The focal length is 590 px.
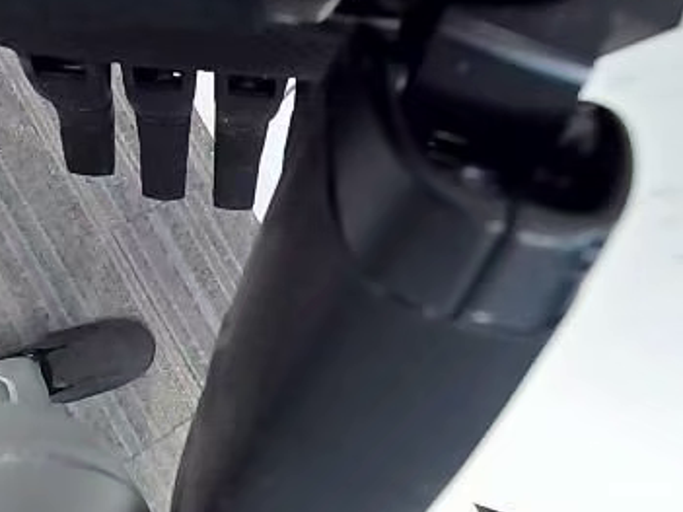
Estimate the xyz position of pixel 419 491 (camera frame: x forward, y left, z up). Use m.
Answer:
(0.079, -0.009, -0.029)

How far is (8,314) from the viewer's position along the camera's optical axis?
0.548 meters

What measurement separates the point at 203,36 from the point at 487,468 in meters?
0.564

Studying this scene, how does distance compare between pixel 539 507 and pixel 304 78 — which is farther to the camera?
pixel 539 507

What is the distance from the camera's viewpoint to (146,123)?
0.426 ft

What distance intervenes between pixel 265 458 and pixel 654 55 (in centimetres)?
24.1

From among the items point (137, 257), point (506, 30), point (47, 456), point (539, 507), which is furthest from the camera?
point (137, 257)

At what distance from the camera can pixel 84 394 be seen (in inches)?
22.55

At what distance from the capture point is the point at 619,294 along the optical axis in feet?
1.083

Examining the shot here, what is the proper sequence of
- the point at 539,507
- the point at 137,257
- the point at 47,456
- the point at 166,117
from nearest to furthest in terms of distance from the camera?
1. the point at 47,456
2. the point at 166,117
3. the point at 539,507
4. the point at 137,257

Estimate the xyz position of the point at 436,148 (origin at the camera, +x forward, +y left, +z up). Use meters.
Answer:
(0.056, -0.009, 0.010)

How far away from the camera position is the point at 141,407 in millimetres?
604

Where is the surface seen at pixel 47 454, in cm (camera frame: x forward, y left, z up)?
(10.5, 5.4, -3.6)

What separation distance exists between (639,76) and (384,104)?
9.52 inches

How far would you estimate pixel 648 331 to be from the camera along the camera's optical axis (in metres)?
0.329

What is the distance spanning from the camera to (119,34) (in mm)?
64

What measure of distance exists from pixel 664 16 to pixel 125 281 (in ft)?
1.982

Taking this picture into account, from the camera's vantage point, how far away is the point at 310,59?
0.223 feet

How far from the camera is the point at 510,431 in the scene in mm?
499

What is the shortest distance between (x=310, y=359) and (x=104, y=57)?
0.154 ft

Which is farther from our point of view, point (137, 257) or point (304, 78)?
point (137, 257)

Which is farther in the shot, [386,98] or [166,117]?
[166,117]
